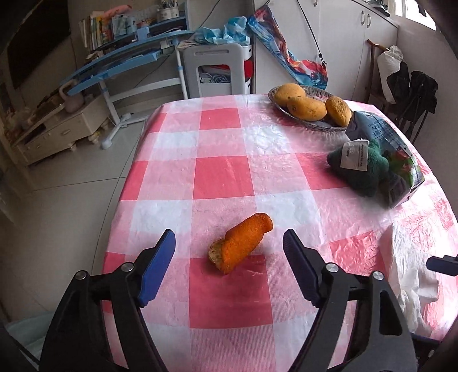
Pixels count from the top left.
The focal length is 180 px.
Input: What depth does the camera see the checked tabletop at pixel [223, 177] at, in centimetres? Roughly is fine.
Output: about 17 centimetres
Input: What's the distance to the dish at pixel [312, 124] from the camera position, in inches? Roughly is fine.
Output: about 8 inches
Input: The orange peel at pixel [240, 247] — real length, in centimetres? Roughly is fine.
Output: about 5 centimetres
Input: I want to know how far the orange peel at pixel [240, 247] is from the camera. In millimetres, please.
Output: about 113 millimetres
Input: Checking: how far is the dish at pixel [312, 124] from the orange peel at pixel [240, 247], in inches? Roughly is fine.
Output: about 8 inches
